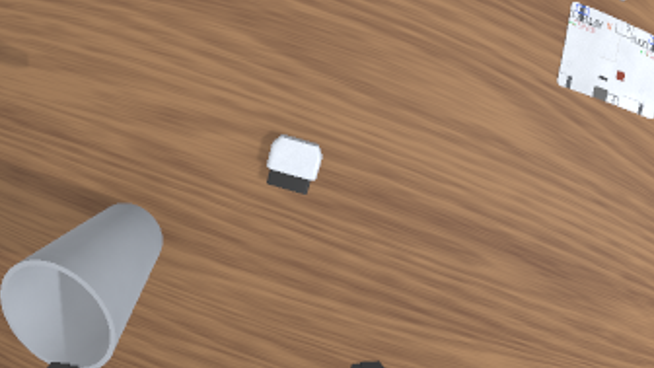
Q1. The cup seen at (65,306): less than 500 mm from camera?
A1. yep

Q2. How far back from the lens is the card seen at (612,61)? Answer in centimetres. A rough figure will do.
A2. about 26 cm

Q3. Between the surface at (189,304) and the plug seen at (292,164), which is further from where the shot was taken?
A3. the surface at (189,304)

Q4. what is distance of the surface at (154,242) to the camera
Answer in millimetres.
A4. about 286 mm

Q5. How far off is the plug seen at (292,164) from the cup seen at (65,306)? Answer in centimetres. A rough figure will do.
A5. about 17 cm

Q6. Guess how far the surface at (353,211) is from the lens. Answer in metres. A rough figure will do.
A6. about 0.30 m

